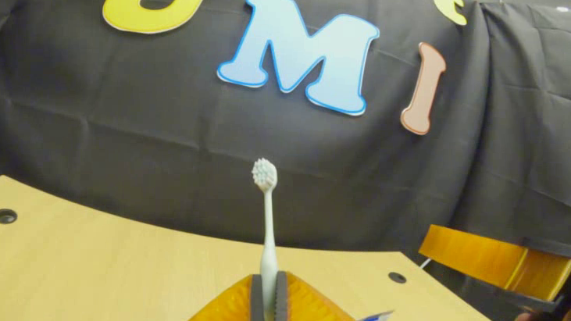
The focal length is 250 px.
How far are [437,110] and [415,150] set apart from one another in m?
0.19

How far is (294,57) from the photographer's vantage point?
58.1 cm

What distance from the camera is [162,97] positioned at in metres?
0.52

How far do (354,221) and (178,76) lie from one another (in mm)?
676

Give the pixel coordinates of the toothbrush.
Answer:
(266, 226)

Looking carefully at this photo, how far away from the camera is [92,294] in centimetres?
22.8

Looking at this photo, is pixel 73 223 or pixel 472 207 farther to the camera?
pixel 472 207

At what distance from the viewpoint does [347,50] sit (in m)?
0.61

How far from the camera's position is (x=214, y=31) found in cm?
51.8

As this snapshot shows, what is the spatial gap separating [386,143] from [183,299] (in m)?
0.68

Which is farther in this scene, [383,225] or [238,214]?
[383,225]

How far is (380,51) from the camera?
2.108ft

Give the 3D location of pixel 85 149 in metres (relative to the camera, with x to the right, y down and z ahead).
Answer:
(-0.499, -0.033, 0.482)

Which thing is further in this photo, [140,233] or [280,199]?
[280,199]

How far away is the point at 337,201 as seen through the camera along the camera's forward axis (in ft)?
2.31

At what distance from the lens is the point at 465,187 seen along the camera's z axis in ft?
2.43

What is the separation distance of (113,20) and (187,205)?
59.9 cm

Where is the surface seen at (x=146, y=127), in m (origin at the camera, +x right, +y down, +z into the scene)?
(-0.327, -0.090, 0.522)

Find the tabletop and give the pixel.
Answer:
(65, 280)
